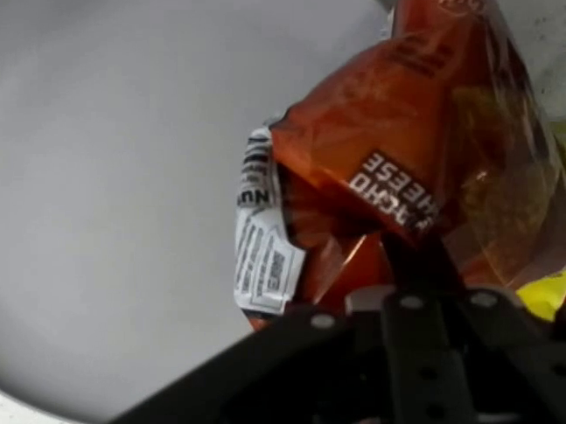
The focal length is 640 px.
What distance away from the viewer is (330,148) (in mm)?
150

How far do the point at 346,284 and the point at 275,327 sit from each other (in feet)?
0.121

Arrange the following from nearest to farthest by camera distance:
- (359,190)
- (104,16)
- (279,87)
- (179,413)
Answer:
1. (179,413)
2. (359,190)
3. (104,16)
4. (279,87)

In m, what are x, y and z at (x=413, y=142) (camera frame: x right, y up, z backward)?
(0.030, 0.016, -0.146)

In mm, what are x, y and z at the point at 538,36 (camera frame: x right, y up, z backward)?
(118, 81, -293)

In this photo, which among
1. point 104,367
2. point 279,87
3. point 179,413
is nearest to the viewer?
point 179,413

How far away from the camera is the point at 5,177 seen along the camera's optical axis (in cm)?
28.9

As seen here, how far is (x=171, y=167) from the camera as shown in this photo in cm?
29.7

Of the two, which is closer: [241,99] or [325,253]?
[325,253]

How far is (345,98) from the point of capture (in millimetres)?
154

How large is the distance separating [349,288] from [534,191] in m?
0.058

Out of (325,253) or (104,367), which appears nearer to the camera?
(325,253)

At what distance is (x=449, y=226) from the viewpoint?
0.151 m

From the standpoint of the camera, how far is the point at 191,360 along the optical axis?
353mm

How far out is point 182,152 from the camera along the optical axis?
293mm

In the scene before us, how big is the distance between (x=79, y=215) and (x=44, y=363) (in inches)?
3.51

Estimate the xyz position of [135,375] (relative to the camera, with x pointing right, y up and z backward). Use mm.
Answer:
(-81, -89, -351)

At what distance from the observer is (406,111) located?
0.485 feet

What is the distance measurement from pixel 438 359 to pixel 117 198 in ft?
0.750

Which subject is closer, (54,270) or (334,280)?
(334,280)

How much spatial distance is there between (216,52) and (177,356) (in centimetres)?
16.9

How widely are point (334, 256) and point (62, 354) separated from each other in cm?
23.5

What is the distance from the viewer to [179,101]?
0.925 ft
